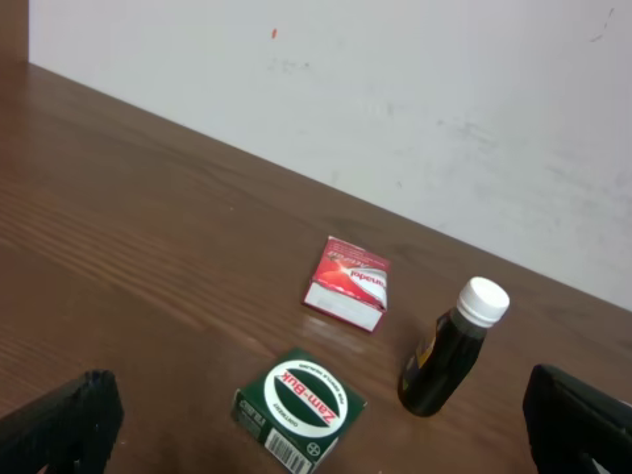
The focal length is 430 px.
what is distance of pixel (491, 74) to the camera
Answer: 49.9 cm.
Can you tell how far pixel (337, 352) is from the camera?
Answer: 34.9 cm.
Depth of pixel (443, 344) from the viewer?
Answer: 29.6 cm.
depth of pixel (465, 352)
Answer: 29.1 cm.
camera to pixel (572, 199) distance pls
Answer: 54.7 cm.
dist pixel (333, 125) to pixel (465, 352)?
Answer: 36.7 cm.
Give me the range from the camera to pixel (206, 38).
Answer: 55.2 cm.
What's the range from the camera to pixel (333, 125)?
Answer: 56.9 cm.
